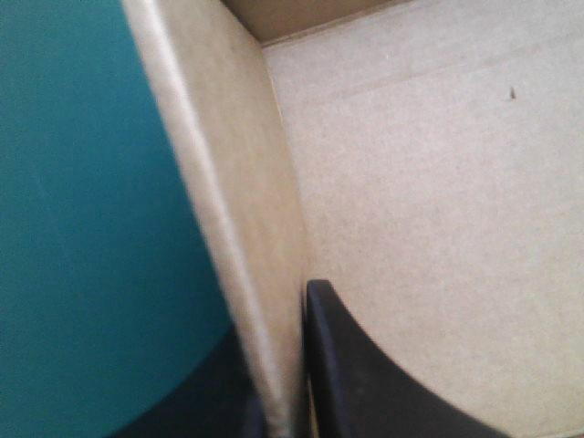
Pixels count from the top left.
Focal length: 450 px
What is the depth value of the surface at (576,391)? 17.8 cm
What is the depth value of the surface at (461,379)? 17.7 cm
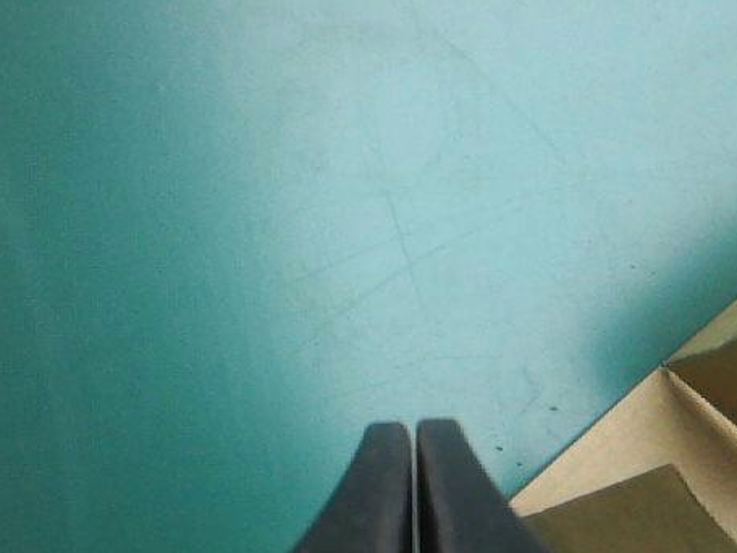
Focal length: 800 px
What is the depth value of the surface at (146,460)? 33.3 cm
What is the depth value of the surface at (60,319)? 34.3 cm
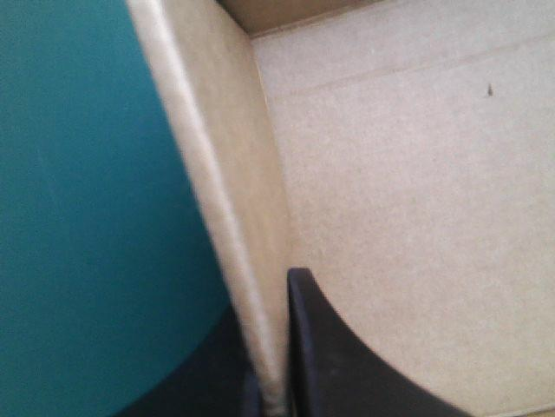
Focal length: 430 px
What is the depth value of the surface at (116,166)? 18.1 cm
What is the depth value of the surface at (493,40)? 16.2 cm
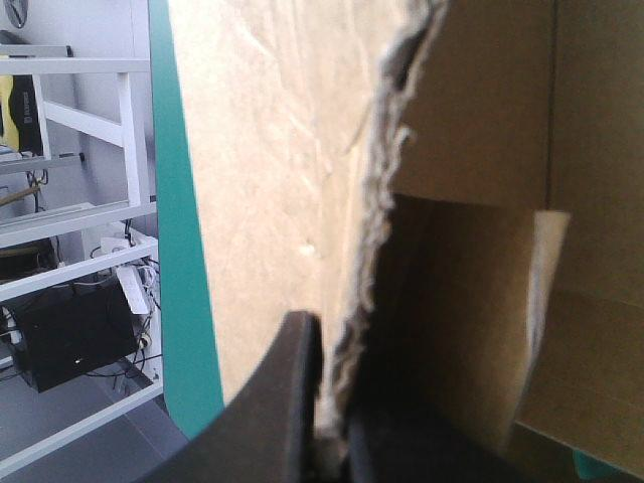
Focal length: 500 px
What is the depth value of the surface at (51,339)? 251.6 cm
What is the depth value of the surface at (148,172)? 255.2 cm
